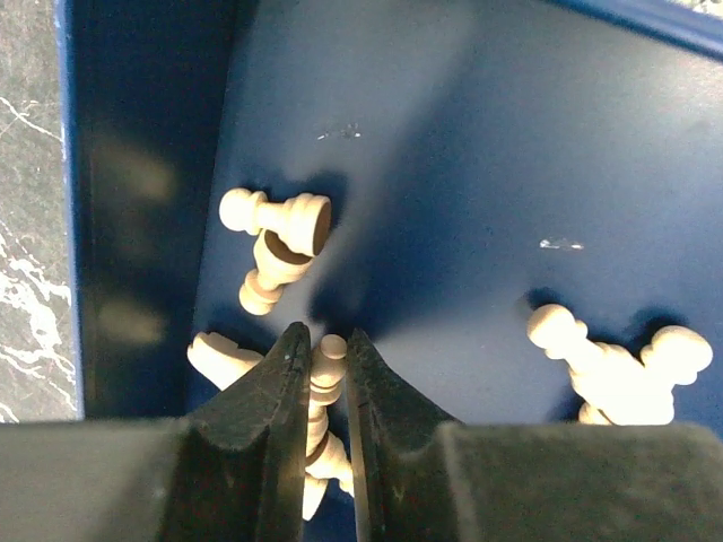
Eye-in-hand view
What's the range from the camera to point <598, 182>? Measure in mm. 110 millimeters
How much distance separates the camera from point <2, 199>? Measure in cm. 16.3 centimeters
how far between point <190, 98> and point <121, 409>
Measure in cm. 8.4 centimeters
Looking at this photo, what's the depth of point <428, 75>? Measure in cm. 10.7 centimeters
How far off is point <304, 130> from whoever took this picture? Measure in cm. 12.0 centimeters
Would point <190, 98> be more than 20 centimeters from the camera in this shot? no
